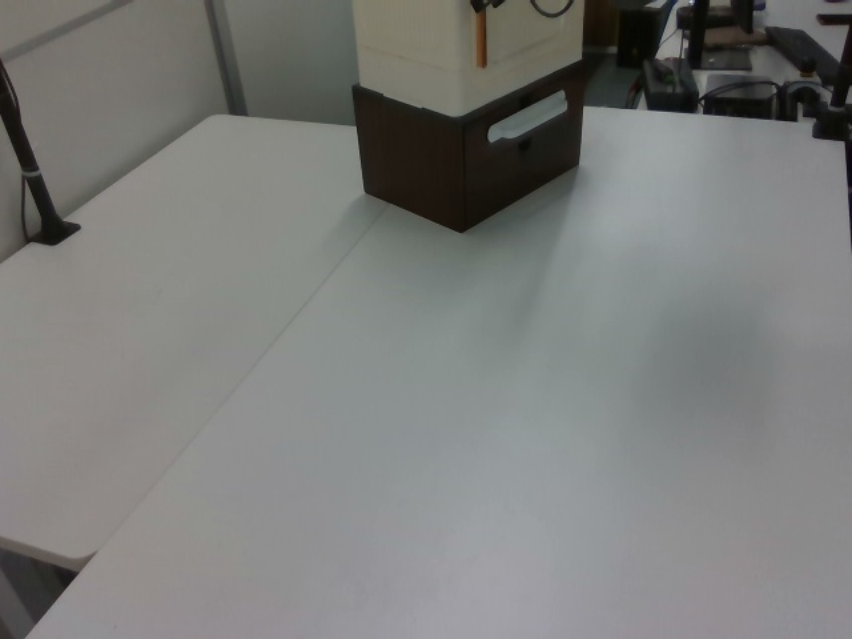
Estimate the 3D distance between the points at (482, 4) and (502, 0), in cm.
5.8
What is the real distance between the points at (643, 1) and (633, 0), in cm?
1.2
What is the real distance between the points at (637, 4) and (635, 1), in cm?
0.5
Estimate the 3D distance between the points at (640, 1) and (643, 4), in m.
0.005
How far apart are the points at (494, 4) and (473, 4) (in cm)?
5.8
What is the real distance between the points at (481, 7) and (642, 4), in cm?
30.0
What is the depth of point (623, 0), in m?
0.964
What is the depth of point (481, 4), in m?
1.180
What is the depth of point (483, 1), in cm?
117.5
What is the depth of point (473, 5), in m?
1.190
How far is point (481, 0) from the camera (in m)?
1.177
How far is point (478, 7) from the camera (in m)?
1.184
